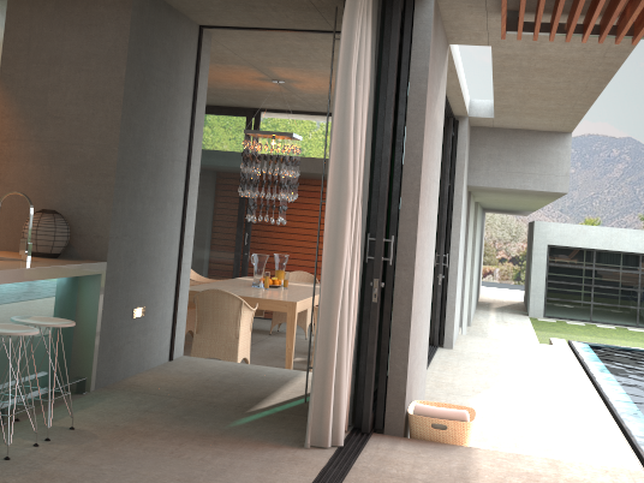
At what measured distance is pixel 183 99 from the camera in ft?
29.4

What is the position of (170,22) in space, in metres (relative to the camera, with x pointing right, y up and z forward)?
(-1.22, 1.77, 8.39)

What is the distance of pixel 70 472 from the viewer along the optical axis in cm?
531

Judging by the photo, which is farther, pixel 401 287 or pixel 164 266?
pixel 164 266

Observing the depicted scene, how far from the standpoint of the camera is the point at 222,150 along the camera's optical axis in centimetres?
1668

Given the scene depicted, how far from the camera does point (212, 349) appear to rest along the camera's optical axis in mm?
10488

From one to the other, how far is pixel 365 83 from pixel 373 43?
0.48m

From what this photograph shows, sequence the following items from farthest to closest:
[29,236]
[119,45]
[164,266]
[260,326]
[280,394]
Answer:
[260,326] > [164,266] > [280,394] > [119,45] > [29,236]

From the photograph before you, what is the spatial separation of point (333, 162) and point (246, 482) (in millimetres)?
1988

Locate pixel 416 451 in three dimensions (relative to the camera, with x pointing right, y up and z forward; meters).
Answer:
(0.57, -1.27, 6.84)

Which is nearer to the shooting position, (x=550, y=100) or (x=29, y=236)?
(x=29, y=236)

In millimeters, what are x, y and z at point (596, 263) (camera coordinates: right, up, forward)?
(7866, -564, 31947)

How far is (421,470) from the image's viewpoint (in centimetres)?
634

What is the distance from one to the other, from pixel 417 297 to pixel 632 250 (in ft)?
83.2

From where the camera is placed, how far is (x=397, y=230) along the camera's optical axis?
23.8 feet

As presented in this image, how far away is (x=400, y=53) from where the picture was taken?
24.6 feet

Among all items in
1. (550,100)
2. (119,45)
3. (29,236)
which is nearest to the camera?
(29,236)

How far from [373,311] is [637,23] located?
105 inches

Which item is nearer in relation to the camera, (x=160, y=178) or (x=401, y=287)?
(x=401, y=287)

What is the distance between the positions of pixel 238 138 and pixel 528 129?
444cm

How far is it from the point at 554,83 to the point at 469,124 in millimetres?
4674

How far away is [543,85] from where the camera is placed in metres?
11.5

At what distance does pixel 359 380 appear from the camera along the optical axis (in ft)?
23.7
